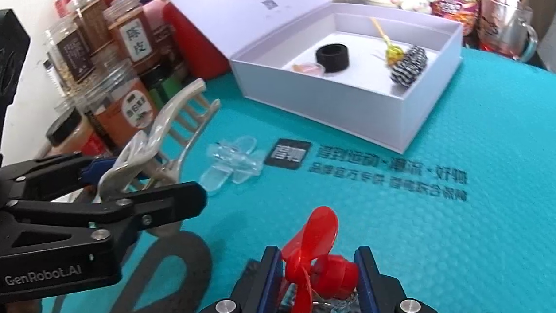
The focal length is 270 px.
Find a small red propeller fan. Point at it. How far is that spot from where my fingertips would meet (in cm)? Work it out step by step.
Where the fingertips would meet: at (320, 257), depth: about 12.9 cm
Small red propeller fan: at (335, 276), depth: about 9.8 cm
Ahead = object depth - fingertip depth = 9.8 - 12.9 = -3.1 cm
Right of the fingertips: about 0.5 cm
Down from the fingertips: about -0.1 cm
Distance = sqrt(ahead^2 + right^2 + down^2) = sqrt((-3.1)^2 + 0.5^2 + (-0.1)^2) = 3.1 cm
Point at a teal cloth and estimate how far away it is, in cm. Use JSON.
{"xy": [544, 244], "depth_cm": 15.6}
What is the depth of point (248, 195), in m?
0.233
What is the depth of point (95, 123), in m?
0.282
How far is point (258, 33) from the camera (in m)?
0.321
